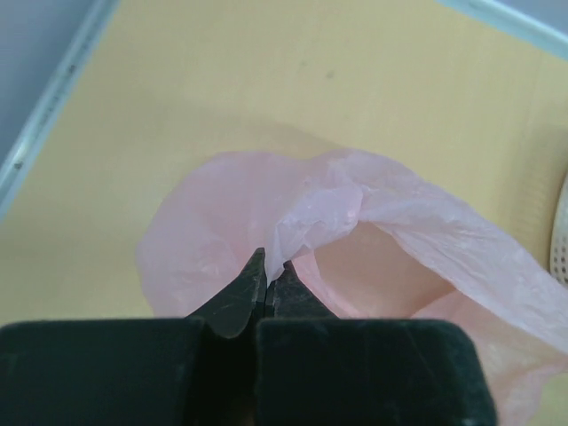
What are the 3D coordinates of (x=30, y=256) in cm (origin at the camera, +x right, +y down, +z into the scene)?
(-25.4, 3.9, 34.1)

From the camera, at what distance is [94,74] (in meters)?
0.378

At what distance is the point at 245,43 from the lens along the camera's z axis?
0.405 metres

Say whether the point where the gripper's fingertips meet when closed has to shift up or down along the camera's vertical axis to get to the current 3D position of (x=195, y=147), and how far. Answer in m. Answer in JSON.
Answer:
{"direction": "up", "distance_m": 0.093}

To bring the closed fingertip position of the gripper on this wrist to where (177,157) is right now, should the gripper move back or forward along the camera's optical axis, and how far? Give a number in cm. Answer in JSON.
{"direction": "forward", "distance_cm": 22.4}

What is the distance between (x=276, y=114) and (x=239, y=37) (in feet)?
0.345

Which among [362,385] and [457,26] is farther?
[457,26]

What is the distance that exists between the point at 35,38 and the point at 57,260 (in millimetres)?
236

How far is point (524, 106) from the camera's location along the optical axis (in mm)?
439

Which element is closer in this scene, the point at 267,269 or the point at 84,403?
the point at 84,403

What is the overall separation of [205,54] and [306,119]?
0.138m

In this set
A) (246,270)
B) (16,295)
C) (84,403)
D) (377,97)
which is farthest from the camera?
(377,97)

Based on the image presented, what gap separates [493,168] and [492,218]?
0.063 meters

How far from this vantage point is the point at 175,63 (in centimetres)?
39.1

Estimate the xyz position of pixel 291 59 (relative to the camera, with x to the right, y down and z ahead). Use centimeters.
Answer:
(0.6, -18.8, 40.9)

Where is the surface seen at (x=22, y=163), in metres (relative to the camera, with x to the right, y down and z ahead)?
(-0.279, -0.057, 0.363)

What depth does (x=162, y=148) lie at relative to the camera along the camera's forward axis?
1.225 ft

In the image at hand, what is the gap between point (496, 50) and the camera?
448 mm

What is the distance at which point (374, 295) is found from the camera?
358 millimetres

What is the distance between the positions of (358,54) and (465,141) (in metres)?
0.168

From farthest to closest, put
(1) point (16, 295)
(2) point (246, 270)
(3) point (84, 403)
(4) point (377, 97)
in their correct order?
(4) point (377, 97) → (1) point (16, 295) → (2) point (246, 270) → (3) point (84, 403)

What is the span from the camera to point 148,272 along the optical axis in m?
0.344

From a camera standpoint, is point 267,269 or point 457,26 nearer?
point 267,269

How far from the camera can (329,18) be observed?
1.394 feet

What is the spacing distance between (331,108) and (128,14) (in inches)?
10.12

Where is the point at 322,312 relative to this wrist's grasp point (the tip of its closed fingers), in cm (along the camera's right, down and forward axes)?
(1.4, 0.6, -6.7)

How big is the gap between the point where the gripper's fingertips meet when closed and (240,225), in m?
0.201
